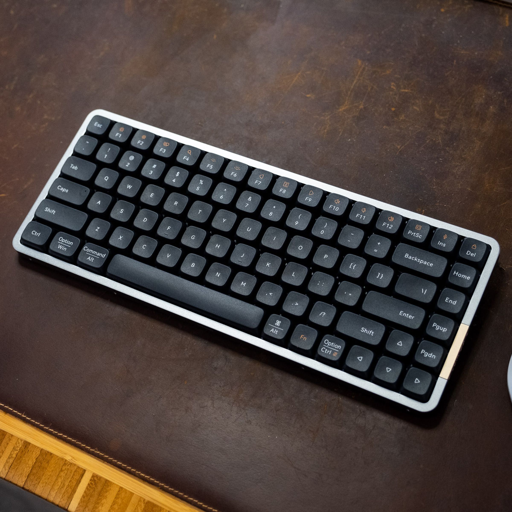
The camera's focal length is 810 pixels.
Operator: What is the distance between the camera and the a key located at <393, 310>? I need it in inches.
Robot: 21.1 inches
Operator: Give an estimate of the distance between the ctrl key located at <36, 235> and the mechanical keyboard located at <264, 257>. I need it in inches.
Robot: 6.5 inches
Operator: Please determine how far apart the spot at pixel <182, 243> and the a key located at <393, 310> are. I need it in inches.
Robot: 6.0 inches
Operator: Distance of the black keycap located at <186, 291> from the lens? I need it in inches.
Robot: 22.0 inches
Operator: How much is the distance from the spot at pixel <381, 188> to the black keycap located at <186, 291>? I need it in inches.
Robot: 6.4 inches
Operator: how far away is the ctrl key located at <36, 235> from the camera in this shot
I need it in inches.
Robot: 22.9 inches
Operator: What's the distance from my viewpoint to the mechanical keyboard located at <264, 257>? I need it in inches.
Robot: 21.9 inches
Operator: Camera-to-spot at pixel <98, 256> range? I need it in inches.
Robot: 22.5 inches
